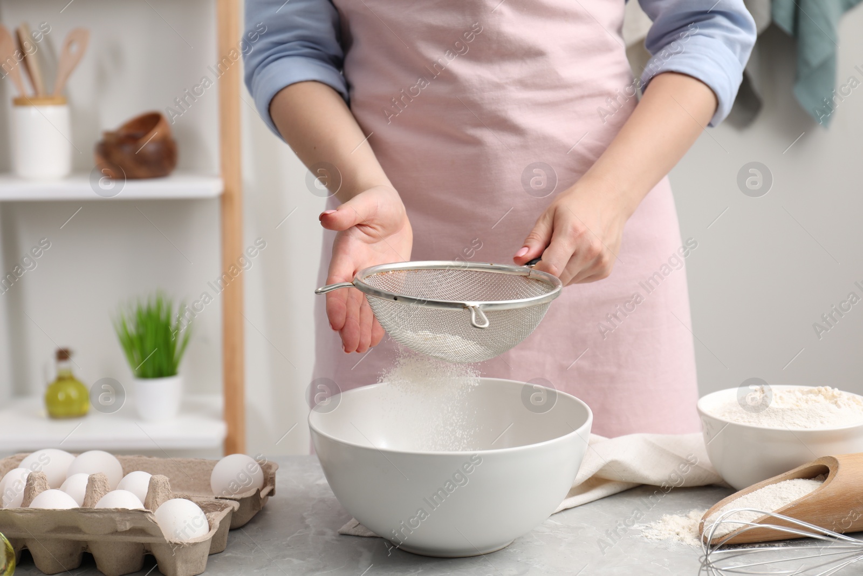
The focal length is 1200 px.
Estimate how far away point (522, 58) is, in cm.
137.3
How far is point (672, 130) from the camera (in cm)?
132.5
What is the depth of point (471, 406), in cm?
120.3
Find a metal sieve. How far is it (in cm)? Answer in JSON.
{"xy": [457, 306], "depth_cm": 111.5}
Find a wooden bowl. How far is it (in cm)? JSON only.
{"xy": [138, 148], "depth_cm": 190.0}
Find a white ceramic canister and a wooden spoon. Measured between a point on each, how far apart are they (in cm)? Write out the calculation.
White ceramic canister: at (41, 137), depth: about 191.1 cm
Wooden spoon: at (31, 60), depth: about 189.4 cm
Gap across the image: about 12.0 cm
Depth gap = 191.1 - 189.4 = 1.7 cm
Distance = sqrt(gap across the image^2 + depth gap^2) = sqrt(12.0^2 + 1.7^2) = 12.1 cm
